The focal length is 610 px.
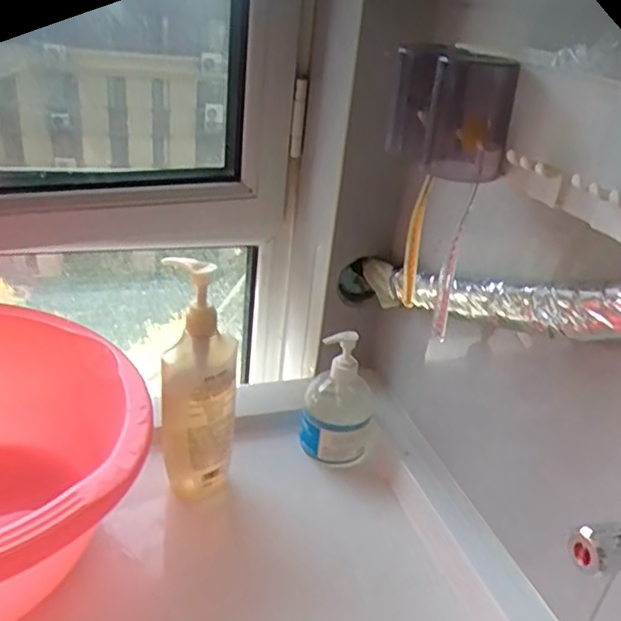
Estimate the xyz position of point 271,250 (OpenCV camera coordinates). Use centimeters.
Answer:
(-5.8, -9.0, 91.2)

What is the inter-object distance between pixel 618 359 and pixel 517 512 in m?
0.224

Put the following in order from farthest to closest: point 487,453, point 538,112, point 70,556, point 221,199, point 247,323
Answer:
point 247,323 → point 221,199 → point 487,453 → point 70,556 → point 538,112

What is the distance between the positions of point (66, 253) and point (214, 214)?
0.206m

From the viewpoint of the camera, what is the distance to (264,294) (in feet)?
3.162

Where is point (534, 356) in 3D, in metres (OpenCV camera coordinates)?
(0.285, 0.058, 0.772)

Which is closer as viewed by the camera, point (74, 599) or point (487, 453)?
point (74, 599)

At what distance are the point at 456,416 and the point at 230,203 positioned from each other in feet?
1.374

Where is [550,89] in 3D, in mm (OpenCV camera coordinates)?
(161, -149, 408)

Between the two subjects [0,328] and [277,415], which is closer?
[0,328]

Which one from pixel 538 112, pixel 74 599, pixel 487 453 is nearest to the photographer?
pixel 538 112

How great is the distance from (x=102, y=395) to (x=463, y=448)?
440 mm

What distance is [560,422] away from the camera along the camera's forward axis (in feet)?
2.461

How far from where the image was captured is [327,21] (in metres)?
0.768

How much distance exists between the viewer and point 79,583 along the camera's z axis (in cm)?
60.0

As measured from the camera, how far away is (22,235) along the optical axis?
0.745m

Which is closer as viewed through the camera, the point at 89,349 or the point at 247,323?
the point at 89,349

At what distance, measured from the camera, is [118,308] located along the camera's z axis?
961 millimetres

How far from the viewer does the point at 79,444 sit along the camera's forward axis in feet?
2.291

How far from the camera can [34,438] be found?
720 millimetres

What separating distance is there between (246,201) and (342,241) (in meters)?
0.172

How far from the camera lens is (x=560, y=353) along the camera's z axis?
0.763 metres

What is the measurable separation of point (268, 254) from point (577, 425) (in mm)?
481
